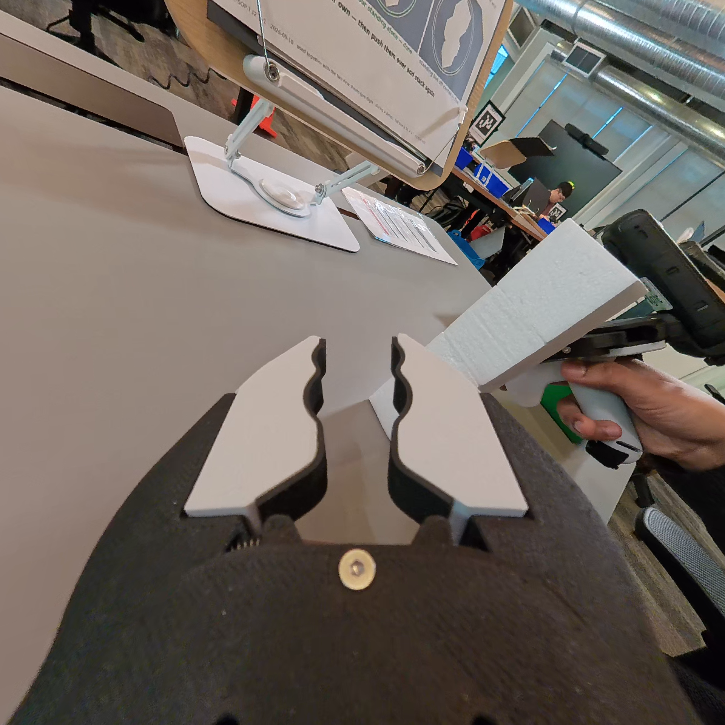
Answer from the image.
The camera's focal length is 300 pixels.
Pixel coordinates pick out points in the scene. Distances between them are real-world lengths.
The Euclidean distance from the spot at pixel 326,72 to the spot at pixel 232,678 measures 38 centimeters.
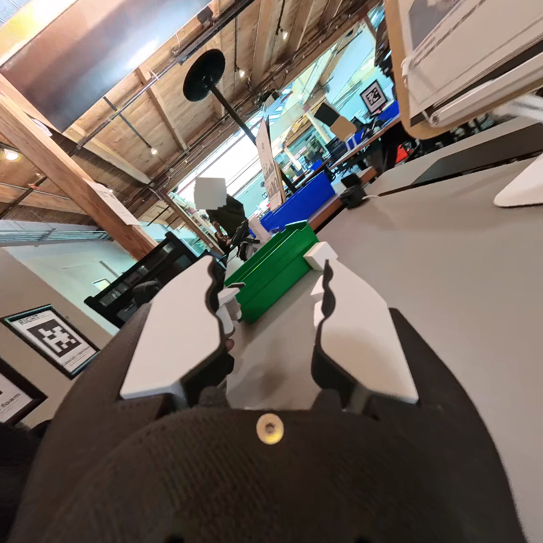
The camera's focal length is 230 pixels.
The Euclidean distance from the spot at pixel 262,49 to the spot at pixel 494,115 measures 461 centimeters.
